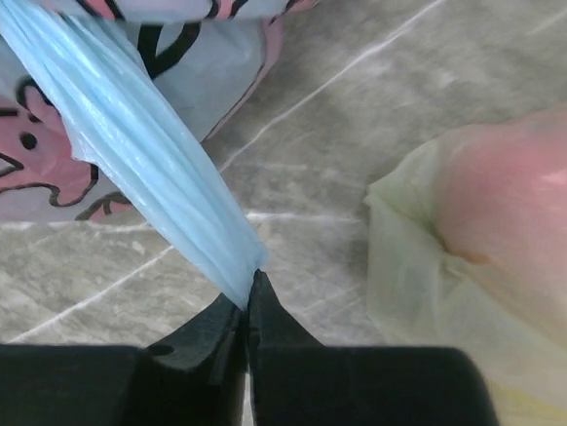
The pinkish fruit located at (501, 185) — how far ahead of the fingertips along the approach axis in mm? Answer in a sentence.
The pinkish fruit located at (501, 185) lies ahead of the gripper tips, along the gripper axis, by 37 millimeters.
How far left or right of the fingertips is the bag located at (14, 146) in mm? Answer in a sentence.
Centering the tool tip on the bag located at (14, 146) calls for a sideways translation of 63 millimeters left.
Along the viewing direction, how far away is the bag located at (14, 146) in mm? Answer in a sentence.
The image puts the bag located at (14, 146) at a depth of 104 millimeters.
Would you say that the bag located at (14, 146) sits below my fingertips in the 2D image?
No.
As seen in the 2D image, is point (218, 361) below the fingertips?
Yes.
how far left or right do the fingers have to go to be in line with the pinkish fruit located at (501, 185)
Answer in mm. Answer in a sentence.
The arm's lateral step to align the jaws with the pinkish fruit located at (501, 185) is 105 millimeters right.
